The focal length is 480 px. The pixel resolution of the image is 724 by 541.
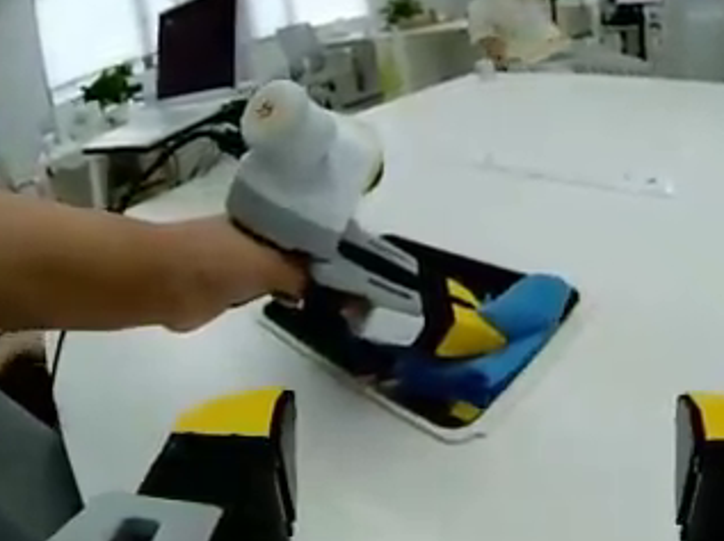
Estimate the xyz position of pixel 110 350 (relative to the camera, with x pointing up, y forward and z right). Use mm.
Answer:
(-85, 415, -243)

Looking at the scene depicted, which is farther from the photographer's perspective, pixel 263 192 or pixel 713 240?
pixel 713 240

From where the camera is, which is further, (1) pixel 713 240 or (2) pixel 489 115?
(2) pixel 489 115

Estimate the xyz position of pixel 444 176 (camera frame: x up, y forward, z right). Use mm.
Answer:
(120, 603, 105)

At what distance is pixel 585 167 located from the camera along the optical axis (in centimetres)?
53.0

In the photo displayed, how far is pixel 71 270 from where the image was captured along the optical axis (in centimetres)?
19.7

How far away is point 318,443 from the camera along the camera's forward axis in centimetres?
28.0

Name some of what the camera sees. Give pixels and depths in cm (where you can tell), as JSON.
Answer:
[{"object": "cloth", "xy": [505, 309], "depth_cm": 29.4}, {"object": "mirror", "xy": [384, 386]}]

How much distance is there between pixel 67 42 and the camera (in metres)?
3.411

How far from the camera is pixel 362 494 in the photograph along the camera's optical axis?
24.2cm

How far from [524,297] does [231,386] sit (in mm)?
217

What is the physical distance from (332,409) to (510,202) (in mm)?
312

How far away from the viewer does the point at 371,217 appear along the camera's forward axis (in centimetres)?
54.3

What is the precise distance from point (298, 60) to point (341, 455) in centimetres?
440.8

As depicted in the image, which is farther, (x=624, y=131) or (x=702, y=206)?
(x=624, y=131)

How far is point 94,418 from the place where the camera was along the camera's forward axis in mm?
333

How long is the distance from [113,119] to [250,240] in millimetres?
2464

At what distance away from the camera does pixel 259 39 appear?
4287 mm
